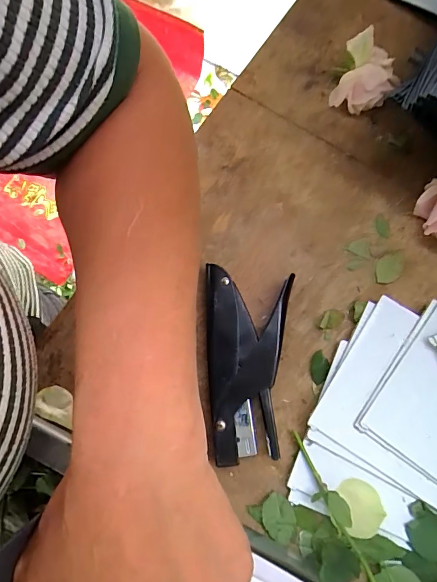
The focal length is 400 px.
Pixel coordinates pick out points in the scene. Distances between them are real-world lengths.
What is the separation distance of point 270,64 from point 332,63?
5.9 centimetres

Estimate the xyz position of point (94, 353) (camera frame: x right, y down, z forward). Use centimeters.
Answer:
(-5.2, 2.6, 16.7)

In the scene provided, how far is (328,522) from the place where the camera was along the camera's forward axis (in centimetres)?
30.0

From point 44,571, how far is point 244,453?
16.2cm

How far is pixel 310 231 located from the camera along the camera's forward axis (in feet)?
1.140

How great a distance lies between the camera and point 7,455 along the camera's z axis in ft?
0.542

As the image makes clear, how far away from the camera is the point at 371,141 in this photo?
14.22 inches

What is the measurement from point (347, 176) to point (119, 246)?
0.252 m

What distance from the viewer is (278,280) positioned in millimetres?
339

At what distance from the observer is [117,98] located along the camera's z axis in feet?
0.611

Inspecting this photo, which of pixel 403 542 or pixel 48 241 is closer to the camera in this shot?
pixel 403 542

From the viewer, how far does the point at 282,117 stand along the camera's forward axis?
14.46 inches

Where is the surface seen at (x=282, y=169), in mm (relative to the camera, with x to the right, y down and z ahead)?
(58, -110, 359)

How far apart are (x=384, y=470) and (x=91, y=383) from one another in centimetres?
24.3

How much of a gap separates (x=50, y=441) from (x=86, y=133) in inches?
8.95

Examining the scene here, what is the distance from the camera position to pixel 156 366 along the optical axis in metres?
0.167

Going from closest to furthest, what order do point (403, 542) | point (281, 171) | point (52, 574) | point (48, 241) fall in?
point (52, 574) < point (403, 542) < point (281, 171) < point (48, 241)

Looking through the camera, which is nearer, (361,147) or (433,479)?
(433,479)

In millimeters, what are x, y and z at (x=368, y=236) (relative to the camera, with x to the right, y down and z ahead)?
(129, -47, 343)

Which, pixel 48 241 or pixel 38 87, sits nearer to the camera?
pixel 38 87

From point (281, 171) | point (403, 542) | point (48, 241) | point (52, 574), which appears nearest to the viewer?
point (52, 574)

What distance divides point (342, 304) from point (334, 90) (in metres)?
0.200

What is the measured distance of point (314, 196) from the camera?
0.355 metres
